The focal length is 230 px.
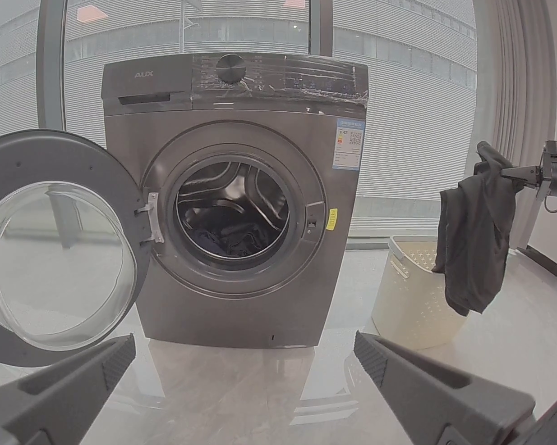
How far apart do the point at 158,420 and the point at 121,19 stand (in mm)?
1734

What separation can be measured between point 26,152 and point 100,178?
0.470ft

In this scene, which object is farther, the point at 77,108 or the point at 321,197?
the point at 77,108

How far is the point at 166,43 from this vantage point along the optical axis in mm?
912

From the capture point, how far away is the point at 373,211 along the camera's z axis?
1480 millimetres

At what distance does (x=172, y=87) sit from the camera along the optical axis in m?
0.398

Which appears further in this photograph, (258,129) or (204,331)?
(204,331)

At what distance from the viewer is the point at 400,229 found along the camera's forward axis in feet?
5.170

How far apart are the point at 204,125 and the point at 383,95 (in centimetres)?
115.3

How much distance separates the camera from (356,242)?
1.484 meters

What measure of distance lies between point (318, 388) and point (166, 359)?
480 millimetres

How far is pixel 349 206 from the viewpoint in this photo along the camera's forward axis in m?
0.559

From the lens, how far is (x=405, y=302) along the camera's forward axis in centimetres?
69.7

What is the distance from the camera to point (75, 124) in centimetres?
97.3

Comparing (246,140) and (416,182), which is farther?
(416,182)

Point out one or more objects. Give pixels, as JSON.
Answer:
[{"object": "machine", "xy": [240, 199]}]

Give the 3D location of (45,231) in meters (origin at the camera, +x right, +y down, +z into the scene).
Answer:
(-0.367, 0.016, 0.260)

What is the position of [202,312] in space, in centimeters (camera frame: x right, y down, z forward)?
(-21.5, 26.7, 63.6)
